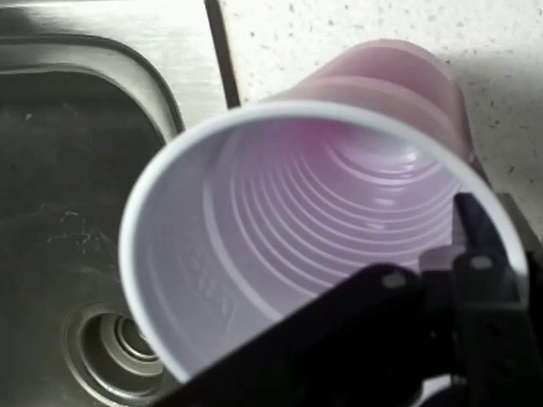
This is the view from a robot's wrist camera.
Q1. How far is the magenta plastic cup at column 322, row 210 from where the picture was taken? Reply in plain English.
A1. The depth of the magenta plastic cup at column 322, row 210 is 216 mm.

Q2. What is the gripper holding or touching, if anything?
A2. A plastic cup.

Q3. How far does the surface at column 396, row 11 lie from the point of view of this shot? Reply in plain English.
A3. The estimated depth of the surface at column 396, row 11 from the camera is 270 mm.

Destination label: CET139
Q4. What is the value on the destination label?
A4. CET139

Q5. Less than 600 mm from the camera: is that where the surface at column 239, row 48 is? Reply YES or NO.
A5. YES

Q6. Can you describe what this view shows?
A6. A pink plastic cup with a pale, ridged inside is tilted so that its open rim faces the camera. Dark gripper parts are at the lower right. Behind them are a metal basin with a drain on the left and a light speckled counter.

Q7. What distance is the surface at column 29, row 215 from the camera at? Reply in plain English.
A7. The photo places the surface at column 29, row 215 at a depth of 583 mm.

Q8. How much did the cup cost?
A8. The photo doesn't show what the cup cost.

